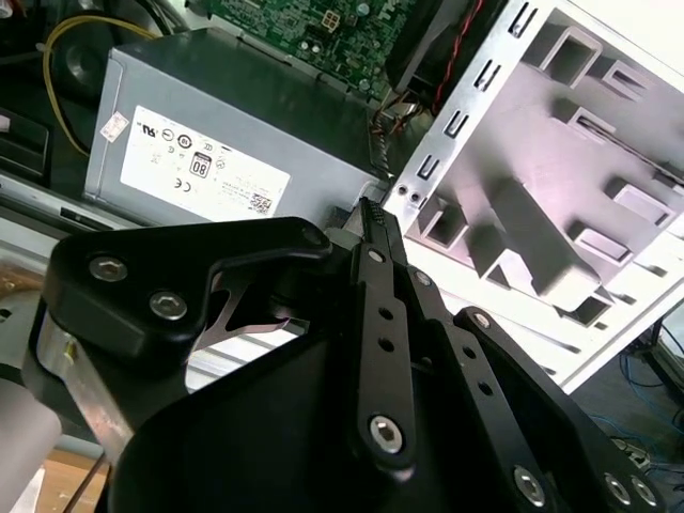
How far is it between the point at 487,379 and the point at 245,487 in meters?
0.06

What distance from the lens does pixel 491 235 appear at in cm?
38.1

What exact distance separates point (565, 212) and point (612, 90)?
0.348 feet

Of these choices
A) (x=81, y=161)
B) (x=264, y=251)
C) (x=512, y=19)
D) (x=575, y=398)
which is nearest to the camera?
(x=264, y=251)

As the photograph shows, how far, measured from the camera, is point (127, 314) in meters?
0.07

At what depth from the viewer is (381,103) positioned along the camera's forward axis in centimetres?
32.7

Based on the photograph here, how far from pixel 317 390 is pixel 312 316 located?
0.123ft

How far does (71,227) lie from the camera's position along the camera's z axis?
21.8 cm

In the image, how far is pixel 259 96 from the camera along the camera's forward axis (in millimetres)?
224

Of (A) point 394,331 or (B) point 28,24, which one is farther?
(B) point 28,24

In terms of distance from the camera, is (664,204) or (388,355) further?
(664,204)

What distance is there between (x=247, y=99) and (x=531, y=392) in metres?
0.18

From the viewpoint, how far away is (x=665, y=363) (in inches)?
44.71

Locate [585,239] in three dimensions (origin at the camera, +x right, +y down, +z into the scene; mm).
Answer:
(221, -12, 380)

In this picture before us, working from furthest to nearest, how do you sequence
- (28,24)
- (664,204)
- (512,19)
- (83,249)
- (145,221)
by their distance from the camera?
(664,204) → (28,24) → (145,221) → (512,19) → (83,249)

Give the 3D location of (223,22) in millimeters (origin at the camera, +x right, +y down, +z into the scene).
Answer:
(-86, -169, 308)

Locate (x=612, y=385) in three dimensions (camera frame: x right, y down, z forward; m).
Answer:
(1.069, 0.520, 1.645)

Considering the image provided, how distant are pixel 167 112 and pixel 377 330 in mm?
160

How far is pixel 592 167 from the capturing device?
35.4 cm

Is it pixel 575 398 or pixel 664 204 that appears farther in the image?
pixel 575 398

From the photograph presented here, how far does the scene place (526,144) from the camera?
1.140 feet

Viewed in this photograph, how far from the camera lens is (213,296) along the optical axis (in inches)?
3.86

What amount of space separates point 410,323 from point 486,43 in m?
0.12
